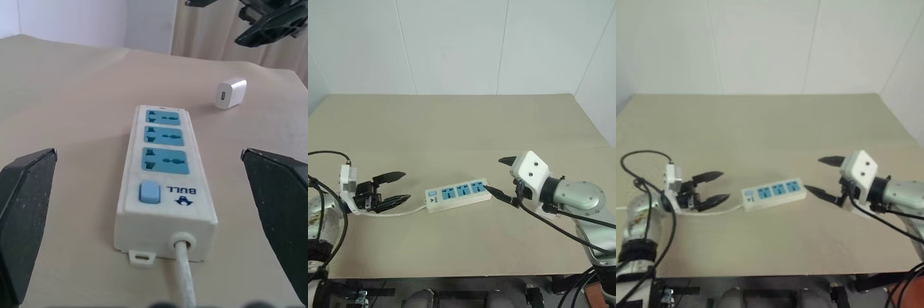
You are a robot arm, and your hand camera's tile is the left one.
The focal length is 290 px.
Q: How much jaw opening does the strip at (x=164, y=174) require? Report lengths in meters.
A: 0.055m
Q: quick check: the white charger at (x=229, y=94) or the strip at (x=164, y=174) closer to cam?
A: the strip
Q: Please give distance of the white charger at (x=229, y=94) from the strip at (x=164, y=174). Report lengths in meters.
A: 0.253m
